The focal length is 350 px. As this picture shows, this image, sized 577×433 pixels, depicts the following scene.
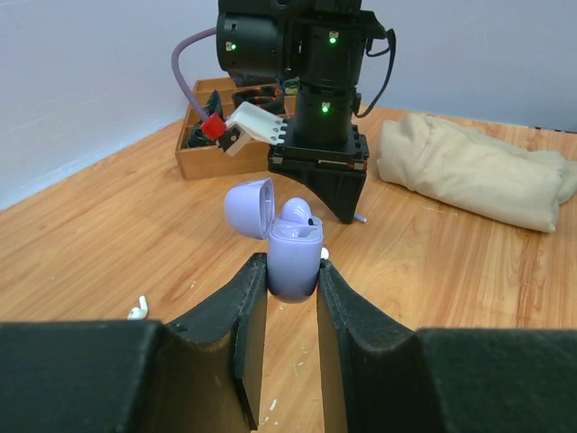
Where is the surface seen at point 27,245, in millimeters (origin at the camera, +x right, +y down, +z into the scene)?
(-331, 32, 432)

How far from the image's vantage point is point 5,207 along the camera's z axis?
533 millimetres

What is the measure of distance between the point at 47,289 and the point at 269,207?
1.154 feet

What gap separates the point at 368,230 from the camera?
40.7 centimetres

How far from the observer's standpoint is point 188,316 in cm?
8.4

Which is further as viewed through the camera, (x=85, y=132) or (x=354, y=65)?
(x=85, y=132)

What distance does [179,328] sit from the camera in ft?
0.238

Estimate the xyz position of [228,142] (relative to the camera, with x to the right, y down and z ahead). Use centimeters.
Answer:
(-6.7, -7.9, 36.1)

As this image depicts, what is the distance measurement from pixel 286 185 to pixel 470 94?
44.4cm

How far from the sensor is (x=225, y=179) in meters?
0.524

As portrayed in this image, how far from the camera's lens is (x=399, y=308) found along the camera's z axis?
0.318 meters

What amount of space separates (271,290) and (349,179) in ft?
0.850

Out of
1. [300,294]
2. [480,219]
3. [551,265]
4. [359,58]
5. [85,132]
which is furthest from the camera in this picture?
[85,132]

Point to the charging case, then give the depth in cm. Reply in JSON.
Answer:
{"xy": [293, 257], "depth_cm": 12.2}

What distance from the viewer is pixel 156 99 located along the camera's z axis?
704 mm

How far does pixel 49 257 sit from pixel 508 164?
0.576 metres

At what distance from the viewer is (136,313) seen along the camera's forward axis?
32.6cm

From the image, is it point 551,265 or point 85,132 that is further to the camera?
point 85,132

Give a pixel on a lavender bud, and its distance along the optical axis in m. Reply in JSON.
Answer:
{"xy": [297, 213], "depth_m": 0.145}
